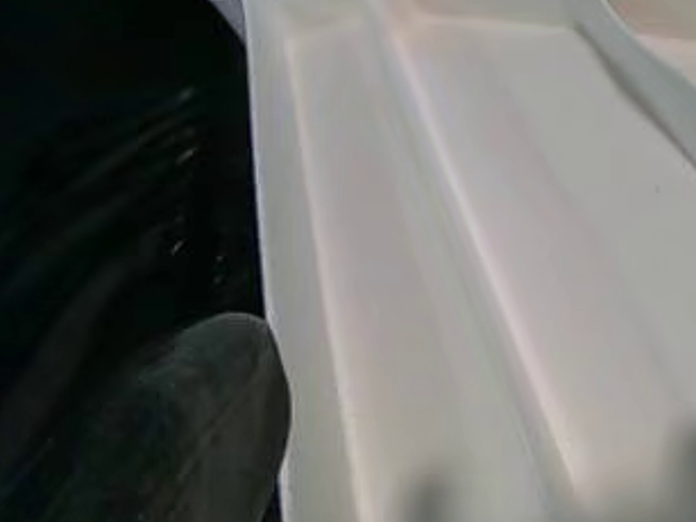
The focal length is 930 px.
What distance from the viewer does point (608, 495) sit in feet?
0.54

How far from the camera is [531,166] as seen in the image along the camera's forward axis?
244 mm

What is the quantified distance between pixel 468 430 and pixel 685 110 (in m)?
0.09

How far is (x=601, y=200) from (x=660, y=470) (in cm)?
7.9

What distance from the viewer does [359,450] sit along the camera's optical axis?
0.654 feet

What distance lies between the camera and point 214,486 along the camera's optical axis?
0.273ft

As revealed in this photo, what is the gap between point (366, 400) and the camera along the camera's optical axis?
21.0 cm

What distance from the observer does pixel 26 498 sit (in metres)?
0.07

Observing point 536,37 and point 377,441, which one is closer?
point 377,441

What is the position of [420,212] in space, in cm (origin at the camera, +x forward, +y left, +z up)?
(25.3, -2.0, 1.3)

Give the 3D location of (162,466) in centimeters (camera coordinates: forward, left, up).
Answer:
(7.5, 1.4, -1.6)

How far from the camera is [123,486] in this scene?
7.0cm

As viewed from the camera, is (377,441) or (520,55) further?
(520,55)

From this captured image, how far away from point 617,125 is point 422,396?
0.09 meters

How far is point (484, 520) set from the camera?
0.17 m

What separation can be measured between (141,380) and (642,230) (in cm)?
15.2

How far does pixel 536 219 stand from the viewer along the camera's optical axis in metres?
0.23

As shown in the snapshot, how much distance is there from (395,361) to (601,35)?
0.12m

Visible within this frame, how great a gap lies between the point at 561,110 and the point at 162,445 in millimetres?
200

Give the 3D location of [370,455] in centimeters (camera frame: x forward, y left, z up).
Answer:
(19.7, -0.5, -4.1)
